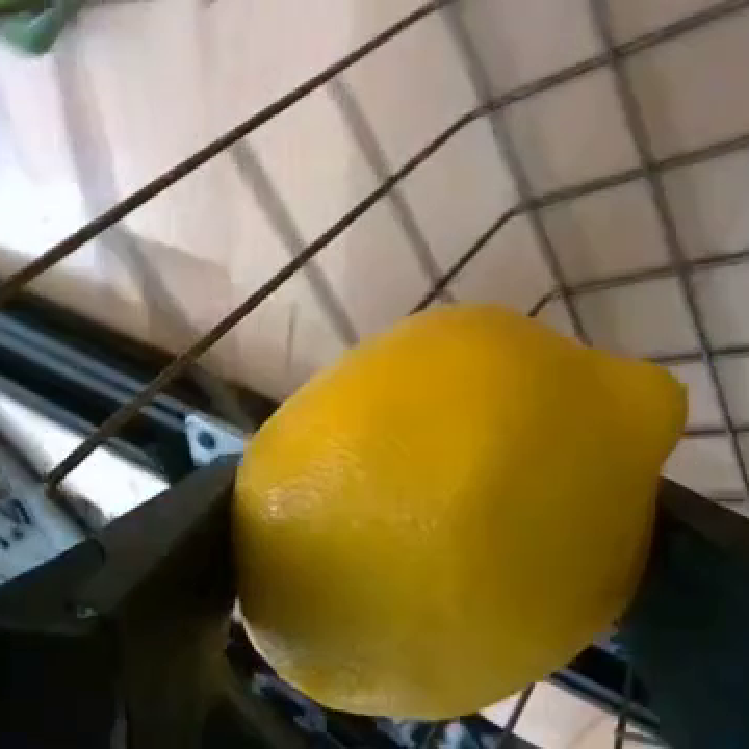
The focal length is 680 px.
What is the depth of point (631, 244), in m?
0.16
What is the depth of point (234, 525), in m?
0.09
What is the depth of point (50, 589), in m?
0.07
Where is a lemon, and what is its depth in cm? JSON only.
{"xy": [448, 477], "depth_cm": 7.4}
